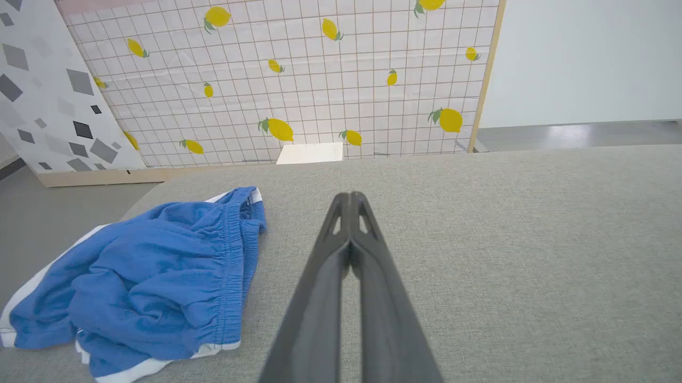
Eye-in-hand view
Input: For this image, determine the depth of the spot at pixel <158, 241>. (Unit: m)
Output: The distance between the lens and the spot at pixel <158, 241> is 0.216 metres.
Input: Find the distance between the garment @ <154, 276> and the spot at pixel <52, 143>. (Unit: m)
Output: A straight line from the garment @ <154, 276> to the spot at pixel <52, 143> would be 1.249 metres long.
